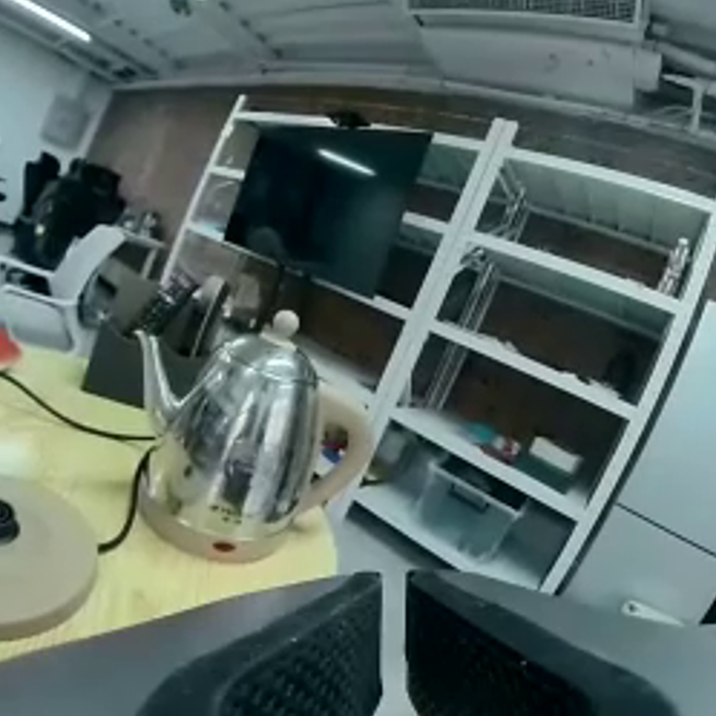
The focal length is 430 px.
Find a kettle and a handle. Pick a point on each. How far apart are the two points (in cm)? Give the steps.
Kettle: pixel (231, 467), depth ≈ 35.0 cm
Handle: pixel (334, 409), depth ≈ 42.6 cm
Gap across the image ≈ 9.0 cm
Depth gap = 42.6 - 35.0 = 7.6 cm
Distance = √(gap across the image² + depth gap²) = √(9.0² + 7.6²) = 11.8 cm
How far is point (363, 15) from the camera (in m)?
2.69
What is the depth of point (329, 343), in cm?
288.4
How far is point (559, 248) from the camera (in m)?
2.26
